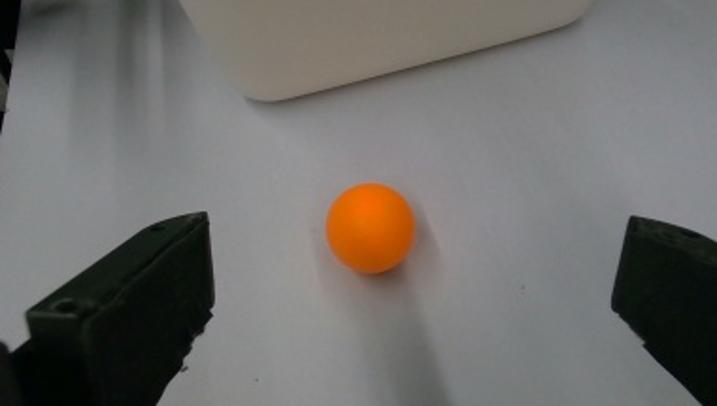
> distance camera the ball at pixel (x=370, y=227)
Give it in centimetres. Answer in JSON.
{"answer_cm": 16.9}
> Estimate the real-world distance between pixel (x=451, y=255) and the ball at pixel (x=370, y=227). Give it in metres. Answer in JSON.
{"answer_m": 0.051}
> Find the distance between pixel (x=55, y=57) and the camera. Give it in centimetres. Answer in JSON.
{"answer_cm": 29.5}
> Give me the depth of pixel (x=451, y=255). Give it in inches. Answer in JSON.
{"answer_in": 7.8}
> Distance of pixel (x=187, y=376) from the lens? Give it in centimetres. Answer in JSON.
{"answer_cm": 18.3}
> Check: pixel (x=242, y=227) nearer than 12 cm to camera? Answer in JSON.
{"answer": false}
